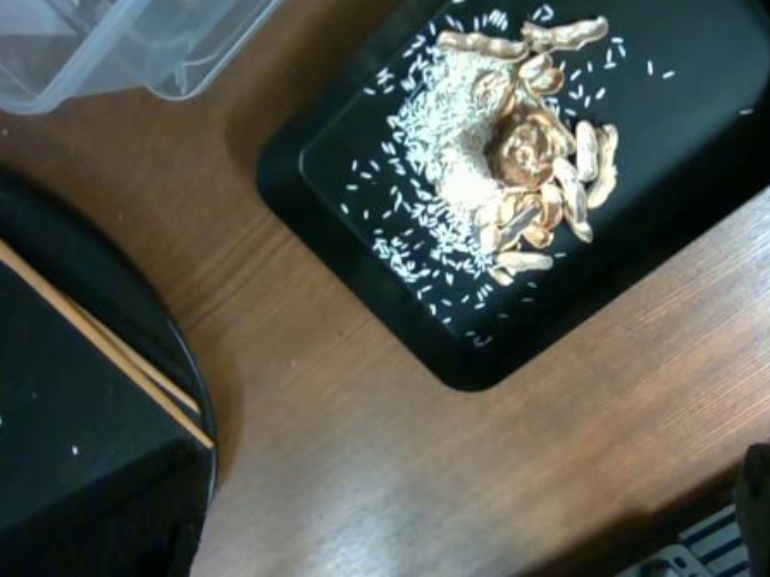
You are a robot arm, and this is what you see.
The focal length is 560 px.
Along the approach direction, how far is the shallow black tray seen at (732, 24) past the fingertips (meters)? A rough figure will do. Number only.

0.24

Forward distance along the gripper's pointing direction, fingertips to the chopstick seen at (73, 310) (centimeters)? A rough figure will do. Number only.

25

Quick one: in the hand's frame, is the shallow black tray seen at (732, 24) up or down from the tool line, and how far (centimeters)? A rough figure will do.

up 7

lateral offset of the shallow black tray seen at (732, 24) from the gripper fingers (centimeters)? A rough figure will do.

right 13

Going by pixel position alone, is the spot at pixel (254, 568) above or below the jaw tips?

below

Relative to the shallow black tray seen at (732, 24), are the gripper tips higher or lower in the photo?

lower

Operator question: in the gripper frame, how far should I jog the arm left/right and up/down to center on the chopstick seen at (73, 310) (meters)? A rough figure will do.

left 0.27, down 0.11

